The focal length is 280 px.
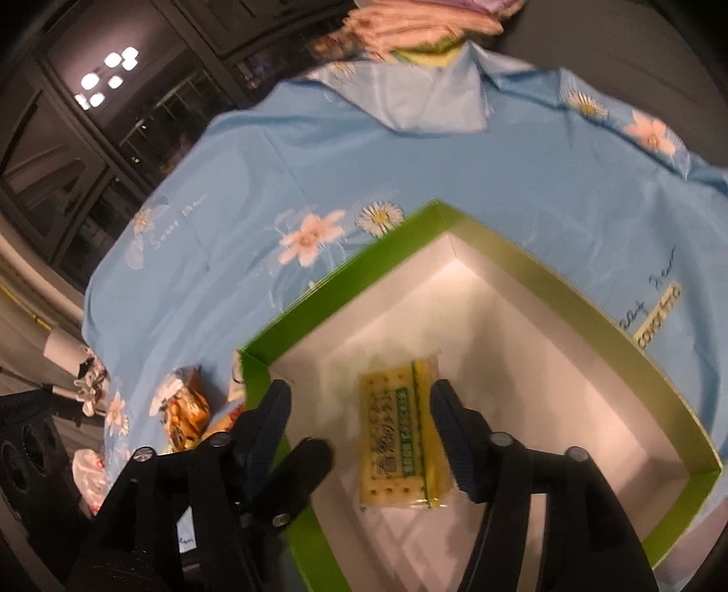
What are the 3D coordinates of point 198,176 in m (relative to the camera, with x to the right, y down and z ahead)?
(-0.348, -0.288, 0.472)

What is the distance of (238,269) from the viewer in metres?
0.427

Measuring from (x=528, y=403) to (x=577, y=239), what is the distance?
17.0 cm

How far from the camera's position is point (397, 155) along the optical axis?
0.412 meters

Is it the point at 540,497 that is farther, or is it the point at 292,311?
the point at 292,311

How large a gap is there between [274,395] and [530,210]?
0.971 ft

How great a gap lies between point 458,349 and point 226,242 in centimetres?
48.0

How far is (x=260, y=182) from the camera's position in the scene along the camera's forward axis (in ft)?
1.604

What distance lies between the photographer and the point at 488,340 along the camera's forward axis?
0.192m

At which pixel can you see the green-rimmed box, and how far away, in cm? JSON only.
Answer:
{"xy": [546, 292], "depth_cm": 13.9}

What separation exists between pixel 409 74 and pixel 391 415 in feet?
1.836

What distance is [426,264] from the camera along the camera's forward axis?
9.25 inches

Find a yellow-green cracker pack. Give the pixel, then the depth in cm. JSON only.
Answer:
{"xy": [401, 437], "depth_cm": 16.8}

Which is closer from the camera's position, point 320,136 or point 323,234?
point 323,234

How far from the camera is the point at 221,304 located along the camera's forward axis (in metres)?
0.399

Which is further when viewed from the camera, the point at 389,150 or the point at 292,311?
the point at 389,150

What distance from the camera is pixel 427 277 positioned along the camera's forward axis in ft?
0.801

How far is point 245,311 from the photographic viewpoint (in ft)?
1.181

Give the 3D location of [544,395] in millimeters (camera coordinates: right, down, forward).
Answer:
(121, 56, 152)
